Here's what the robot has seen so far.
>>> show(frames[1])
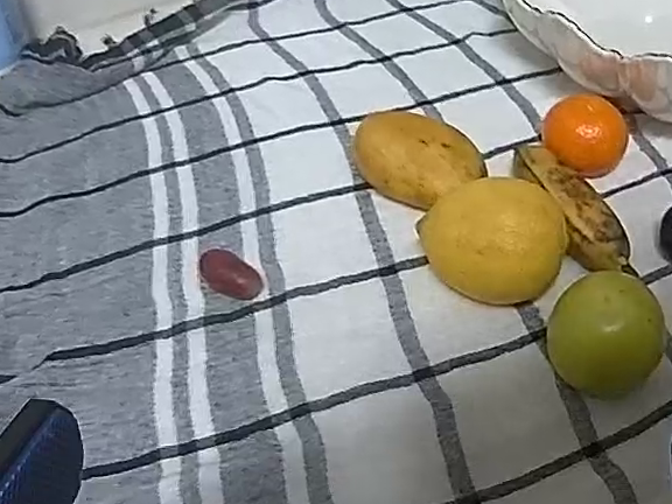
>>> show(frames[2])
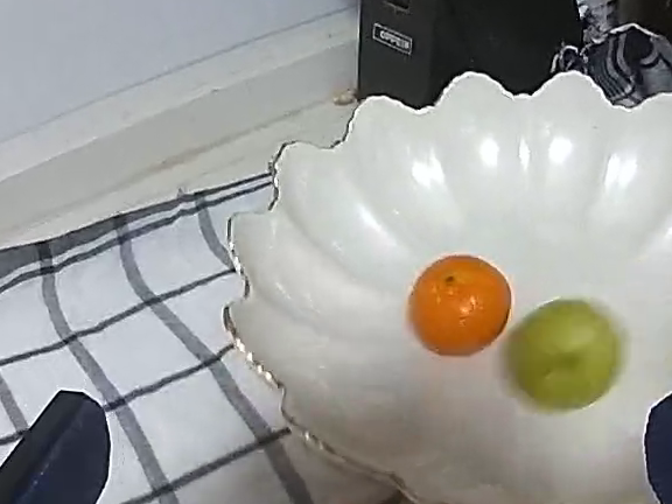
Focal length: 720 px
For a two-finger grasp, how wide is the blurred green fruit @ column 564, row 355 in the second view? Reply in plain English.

The true width of the blurred green fruit @ column 564, row 355 in the second view is 2.0 inches.

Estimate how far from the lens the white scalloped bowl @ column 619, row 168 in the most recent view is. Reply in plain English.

From the lens, the white scalloped bowl @ column 619, row 168 in the most recent view is about 16.1 inches away.

